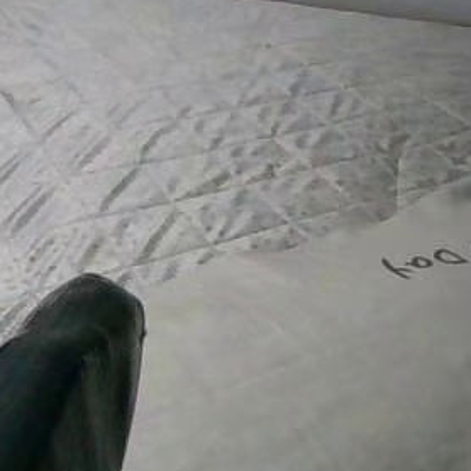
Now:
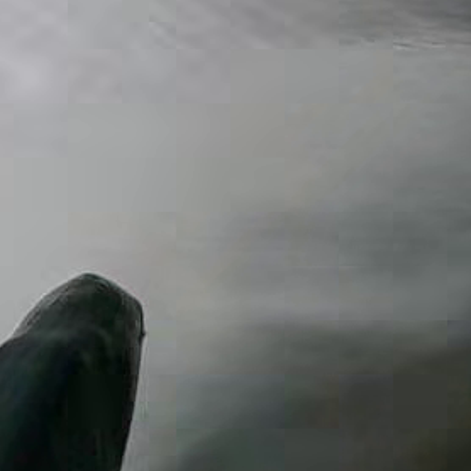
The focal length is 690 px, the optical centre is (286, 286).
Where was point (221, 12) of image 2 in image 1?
[258, 109]
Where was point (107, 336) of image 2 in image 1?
on the gripper
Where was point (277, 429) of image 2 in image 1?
out of view
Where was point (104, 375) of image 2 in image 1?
on the gripper
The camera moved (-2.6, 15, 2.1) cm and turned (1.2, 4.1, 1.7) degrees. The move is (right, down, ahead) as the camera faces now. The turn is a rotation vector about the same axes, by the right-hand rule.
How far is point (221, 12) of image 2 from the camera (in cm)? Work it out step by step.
Same point in image 1: (258, 109)
Lens distortion: small
Corrected for the turn = (258, 109) rotated by (-1.2, -4.1, -1.7) degrees = (204, 125)
Parallax in y = 125 - 12 = 113 px
Pixels from centre = 125 - 286 = -161 px
Depth = (focal length * move down - pixels from centre * move ahead) / parallax = (690 * 15 - (-161) * 2.1) / 113 = (10350 - (-338.1)) / 113 = 10688.1 / 113 = 94.6 cm
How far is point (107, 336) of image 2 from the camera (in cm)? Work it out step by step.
Same point in image 1: it moves with the camera, so can't triangulate
Estimated depth ~ 8.2 cm
